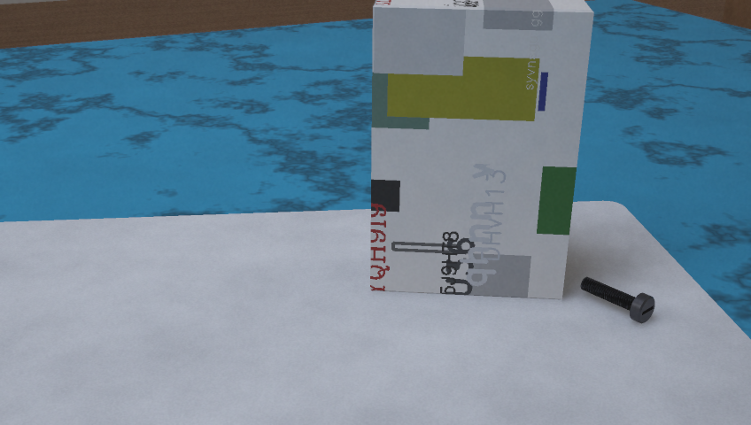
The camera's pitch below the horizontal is 24 degrees.
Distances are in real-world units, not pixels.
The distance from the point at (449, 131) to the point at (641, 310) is 0.101 meters.
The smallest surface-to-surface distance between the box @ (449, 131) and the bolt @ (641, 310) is 0.007 meters.
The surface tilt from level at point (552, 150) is 90 degrees.
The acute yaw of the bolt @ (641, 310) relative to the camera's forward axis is 42 degrees.
